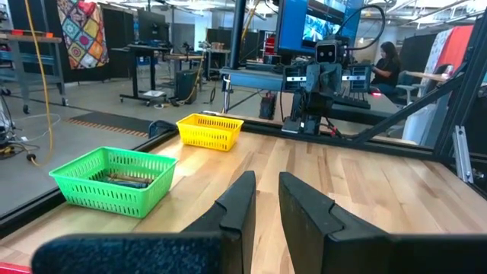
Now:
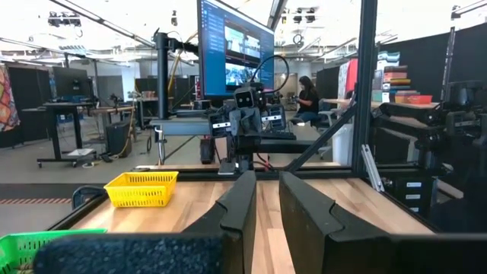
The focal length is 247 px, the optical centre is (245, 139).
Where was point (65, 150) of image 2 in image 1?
[142, 90]
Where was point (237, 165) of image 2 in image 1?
[302, 125]
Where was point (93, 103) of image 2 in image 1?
[168, 48]
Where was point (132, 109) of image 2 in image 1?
[200, 59]
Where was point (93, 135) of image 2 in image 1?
[165, 79]
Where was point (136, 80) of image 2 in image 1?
[208, 30]
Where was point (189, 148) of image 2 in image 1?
[249, 104]
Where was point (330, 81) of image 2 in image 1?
[420, 50]
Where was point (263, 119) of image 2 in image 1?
[344, 77]
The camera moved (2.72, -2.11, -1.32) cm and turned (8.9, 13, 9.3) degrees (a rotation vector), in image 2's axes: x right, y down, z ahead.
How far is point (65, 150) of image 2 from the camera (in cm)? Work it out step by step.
In image 1: (142, 90)
Lens distortion: small
With the camera's turn undone = (142, 90) rotated by (-8.9, -13, -9.3) degrees = (66, 149)
Parallax in x = 66 - 65 = 1 px, too small to triangulate
Depth ≈ 405.0 cm
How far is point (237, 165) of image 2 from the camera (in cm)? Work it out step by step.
In image 1: (302, 125)
Lens distortion: small
With the camera's turn undone = (302, 125) rotated by (-8.9, -13, -9.3) degrees = (245, 159)
Parallax in x = 245 - 237 = 8 px, too small to triangulate
Depth ≈ 79.3 cm
